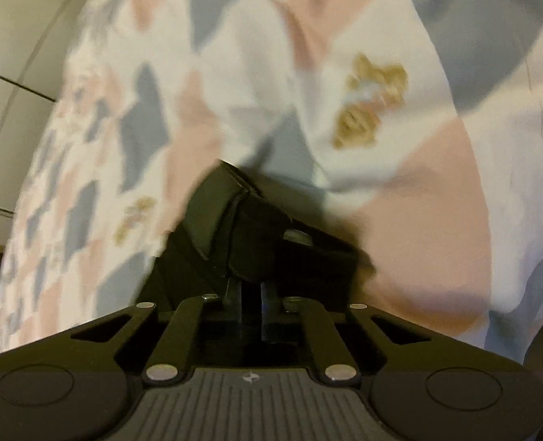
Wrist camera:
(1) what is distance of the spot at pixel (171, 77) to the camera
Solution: 31.5 cm.
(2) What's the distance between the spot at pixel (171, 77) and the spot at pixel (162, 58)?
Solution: 3.8 cm.
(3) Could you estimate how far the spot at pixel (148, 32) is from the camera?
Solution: 32.1 cm.
